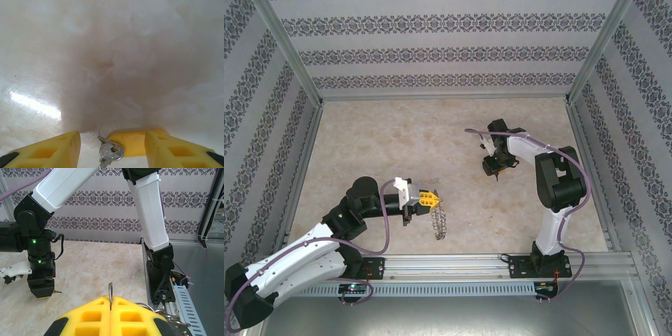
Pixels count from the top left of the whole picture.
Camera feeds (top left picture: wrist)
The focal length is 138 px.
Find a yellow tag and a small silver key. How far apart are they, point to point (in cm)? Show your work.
Yellow tag: at (131, 142), depth ≈ 10.0 cm
Small silver key: at (112, 154), depth ≈ 10.5 cm
Offset in the image plane ≈ 1.8 cm
Depth offset = 10.5 − 10.0 = 0.5 cm
Distance = √(offset in the image plane² + depth offset²) = √(1.8² + 0.5²) = 1.9 cm
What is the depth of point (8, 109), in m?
0.094
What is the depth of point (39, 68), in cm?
8.6
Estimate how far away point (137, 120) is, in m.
0.098
